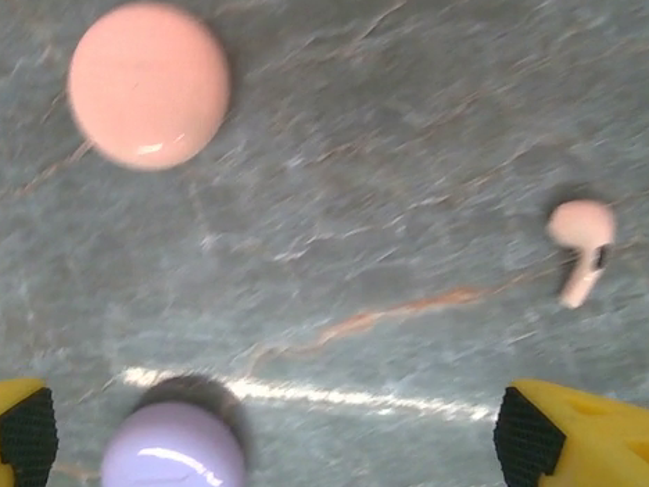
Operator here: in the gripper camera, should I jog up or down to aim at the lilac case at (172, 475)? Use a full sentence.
Judging by the wrist camera, the tool tip reaches alignment with the lilac case at (172, 475) by moving down.
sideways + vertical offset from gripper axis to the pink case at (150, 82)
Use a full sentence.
The gripper should go 36 mm to the left and 34 mm up.
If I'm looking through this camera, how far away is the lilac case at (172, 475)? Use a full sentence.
Along the camera's viewing axis, the lilac case at (172, 475) is 175 mm out.
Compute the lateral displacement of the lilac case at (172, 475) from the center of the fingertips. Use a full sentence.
The horizontal offset in the image from the tool tip to the lilac case at (172, 475) is 33 mm to the left.
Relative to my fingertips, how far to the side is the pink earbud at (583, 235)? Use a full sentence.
The arm's lateral step to align the jaws with the pink earbud at (583, 235) is 89 mm to the right.
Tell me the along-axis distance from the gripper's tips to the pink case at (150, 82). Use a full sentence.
The along-axis distance from the fingertips to the pink case at (150, 82) works out to 88 mm.
